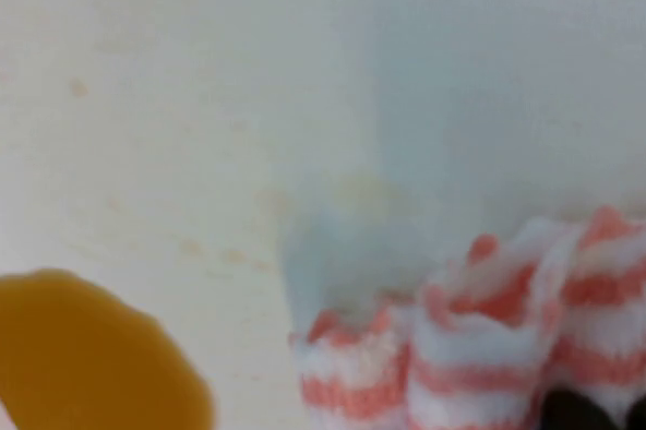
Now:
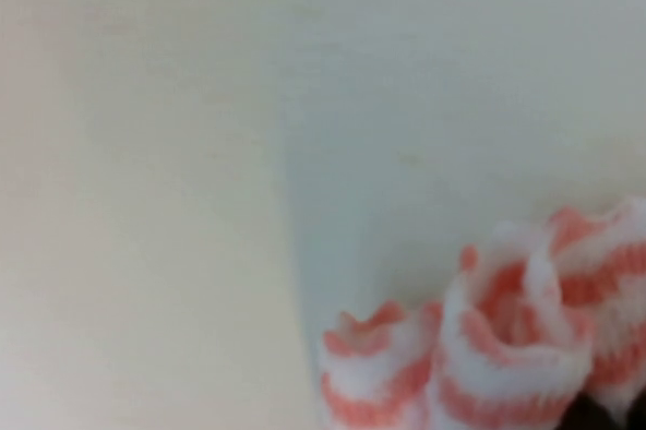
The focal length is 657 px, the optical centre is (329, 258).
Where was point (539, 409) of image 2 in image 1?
moved
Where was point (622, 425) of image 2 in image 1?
on the gripper
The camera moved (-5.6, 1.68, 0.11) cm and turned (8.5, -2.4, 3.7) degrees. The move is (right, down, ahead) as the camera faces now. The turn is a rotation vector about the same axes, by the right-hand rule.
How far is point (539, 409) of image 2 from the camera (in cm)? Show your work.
Same point in image 1: it moved, so can't triangulate
Depth ~ 9.8 cm
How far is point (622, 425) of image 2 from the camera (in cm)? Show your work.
Same point in image 1: it moves with the camera, so can't triangulate
Depth ~ 10.4 cm
